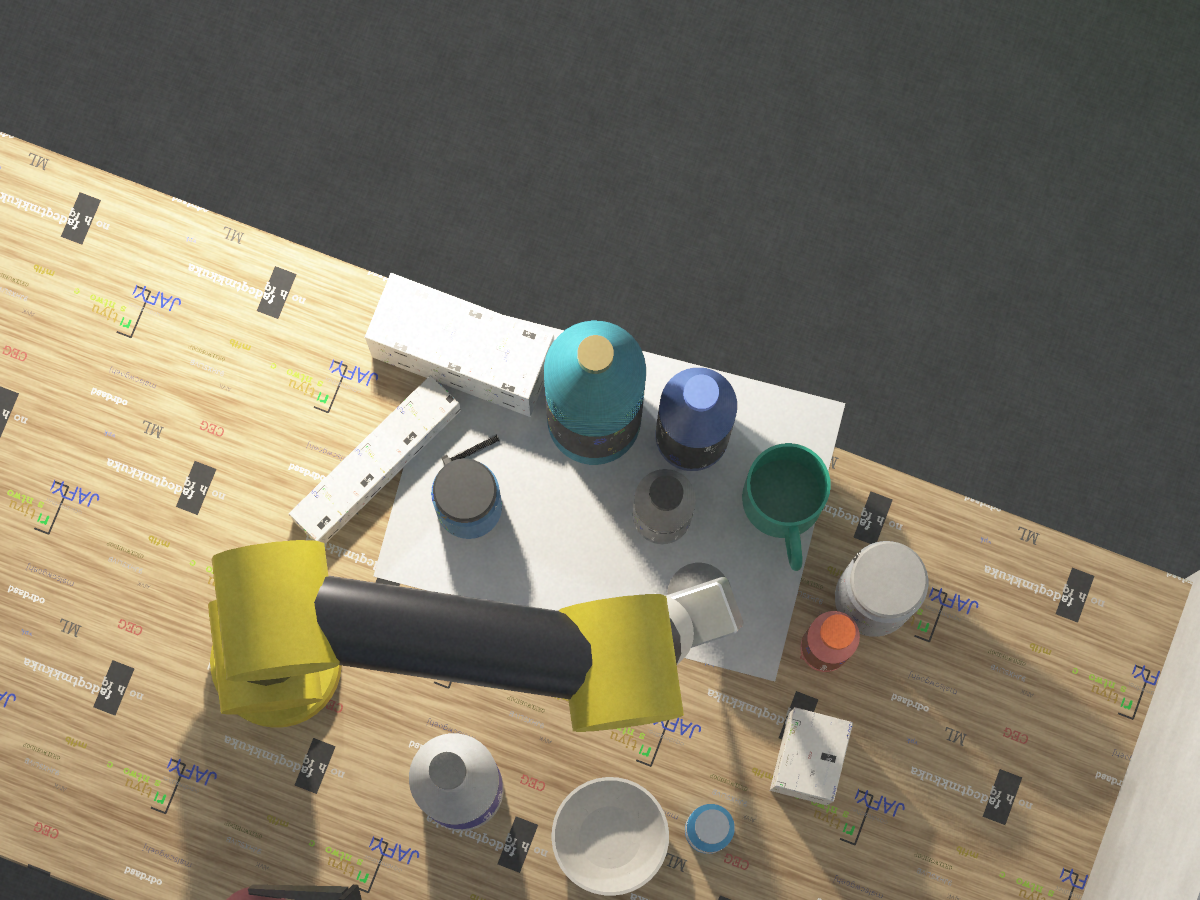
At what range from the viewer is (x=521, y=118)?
12.161ft

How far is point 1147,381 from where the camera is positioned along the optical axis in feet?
11.993

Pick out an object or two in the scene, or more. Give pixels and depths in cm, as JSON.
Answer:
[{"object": "box", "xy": [459, 344], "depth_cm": 265.7}]

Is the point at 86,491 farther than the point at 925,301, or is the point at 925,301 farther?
the point at 925,301

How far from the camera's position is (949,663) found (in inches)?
106.56

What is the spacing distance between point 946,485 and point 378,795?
1.172 meters

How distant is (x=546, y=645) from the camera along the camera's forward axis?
91.29 inches

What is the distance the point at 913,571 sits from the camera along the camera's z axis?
257.5 centimetres

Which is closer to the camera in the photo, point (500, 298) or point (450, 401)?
point (450, 401)

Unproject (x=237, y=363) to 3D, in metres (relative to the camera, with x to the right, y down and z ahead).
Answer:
(-0.340, -0.081, 2.749)

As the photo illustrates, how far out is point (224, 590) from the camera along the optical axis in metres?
2.295

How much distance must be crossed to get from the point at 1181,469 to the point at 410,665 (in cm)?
159.1

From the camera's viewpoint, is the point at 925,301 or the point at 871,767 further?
the point at 925,301

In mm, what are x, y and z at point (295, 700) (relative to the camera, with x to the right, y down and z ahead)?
(-266, 218, 2560)

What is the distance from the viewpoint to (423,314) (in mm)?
2662

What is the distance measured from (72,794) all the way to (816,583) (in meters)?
0.710

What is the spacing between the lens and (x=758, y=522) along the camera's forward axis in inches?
105.90

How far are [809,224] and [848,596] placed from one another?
116.7 cm
